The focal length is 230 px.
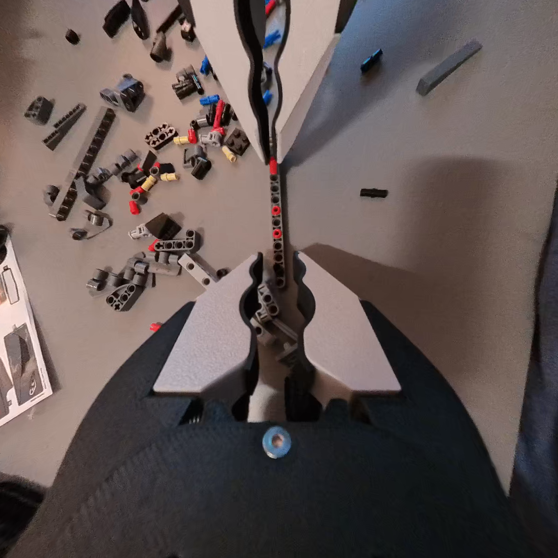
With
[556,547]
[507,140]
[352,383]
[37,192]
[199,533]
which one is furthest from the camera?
[37,192]

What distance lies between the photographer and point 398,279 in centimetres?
14.4

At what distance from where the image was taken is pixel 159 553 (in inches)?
1.43

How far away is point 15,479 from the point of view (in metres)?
0.167

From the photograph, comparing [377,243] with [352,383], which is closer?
[352,383]

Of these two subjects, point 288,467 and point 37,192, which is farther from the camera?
point 37,192

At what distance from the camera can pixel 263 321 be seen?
0.489 ft

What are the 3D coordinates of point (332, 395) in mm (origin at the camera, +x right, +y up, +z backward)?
(15, -33, -66)

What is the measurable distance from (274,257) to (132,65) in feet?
0.724

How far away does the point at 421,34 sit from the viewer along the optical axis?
0.537ft

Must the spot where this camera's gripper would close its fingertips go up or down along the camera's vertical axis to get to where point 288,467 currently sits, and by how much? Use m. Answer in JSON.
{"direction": "down", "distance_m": 0.052}

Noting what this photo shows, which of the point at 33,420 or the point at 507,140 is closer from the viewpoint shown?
the point at 507,140

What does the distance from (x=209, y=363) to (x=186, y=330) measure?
0.017 meters

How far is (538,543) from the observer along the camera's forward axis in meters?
0.115

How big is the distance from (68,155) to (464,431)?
0.306 m

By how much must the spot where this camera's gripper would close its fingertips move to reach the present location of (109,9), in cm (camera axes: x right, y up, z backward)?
(-16.0, 23.8, -6.9)

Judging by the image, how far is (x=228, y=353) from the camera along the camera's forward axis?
73 millimetres

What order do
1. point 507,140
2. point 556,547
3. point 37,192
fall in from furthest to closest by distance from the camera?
1. point 37,192
2. point 507,140
3. point 556,547

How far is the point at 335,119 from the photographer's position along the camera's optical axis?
0.545 ft

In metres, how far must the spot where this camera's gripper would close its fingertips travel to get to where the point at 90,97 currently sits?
0.230

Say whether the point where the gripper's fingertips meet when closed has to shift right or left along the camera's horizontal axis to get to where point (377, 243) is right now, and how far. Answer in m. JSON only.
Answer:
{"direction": "right", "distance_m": 0.063}

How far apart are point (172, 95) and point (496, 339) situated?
0.941 ft

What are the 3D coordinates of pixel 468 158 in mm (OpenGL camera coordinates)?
(119, 75, -147)

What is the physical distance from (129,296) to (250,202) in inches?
4.27

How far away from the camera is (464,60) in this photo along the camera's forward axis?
0.503 ft

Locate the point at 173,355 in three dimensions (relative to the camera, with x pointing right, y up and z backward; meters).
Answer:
(-0.032, -0.024, -0.072)

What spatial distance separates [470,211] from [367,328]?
120 mm
